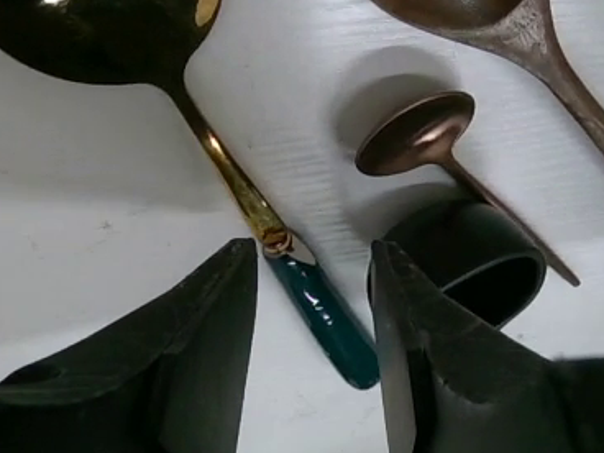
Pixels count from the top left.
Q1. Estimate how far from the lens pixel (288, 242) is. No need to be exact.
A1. approx. 17 cm

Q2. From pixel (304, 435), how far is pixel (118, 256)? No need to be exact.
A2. approx. 14 cm

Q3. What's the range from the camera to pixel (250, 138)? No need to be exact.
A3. approx. 14 cm

